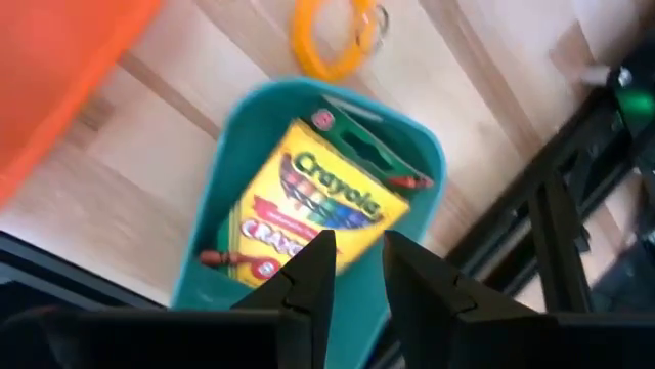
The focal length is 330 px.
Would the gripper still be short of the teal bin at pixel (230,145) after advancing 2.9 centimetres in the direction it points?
Yes.

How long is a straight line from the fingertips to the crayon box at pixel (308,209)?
6.0 centimetres.

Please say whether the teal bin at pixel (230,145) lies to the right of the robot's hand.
No.

